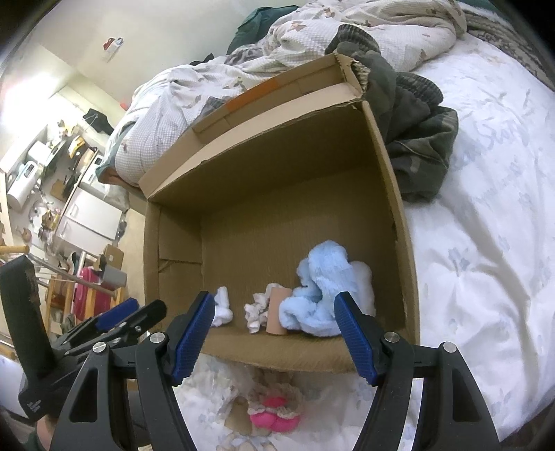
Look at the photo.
**Question:** How far back from the lens is the spot at <192, 201>? (Unit: centimetres) A rough figure will do.
**Answer:** ~28 cm

**Question:** How far back from the lens is the spot at <156, 150>? (Unit: centimetres) A rough figure will do.
**Answer:** ~43 cm

**Question:** How far back from the lens is the spot at <170, 217>? (Unit: centimetres) A rough figure will do.
**Answer:** ~29 cm

**Question:** How far back from the lens is the spot at <243, 277>? (Unit: centimetres) A rough figure will do.
**Answer:** ~28 cm

